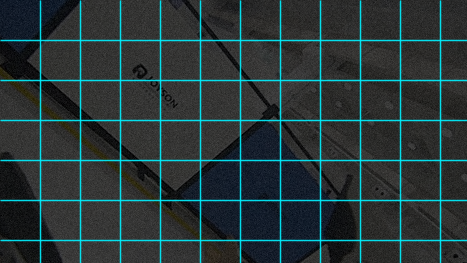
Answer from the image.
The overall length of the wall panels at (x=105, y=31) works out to 4.7 ft.
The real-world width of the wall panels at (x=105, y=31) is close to 3.0 ft.
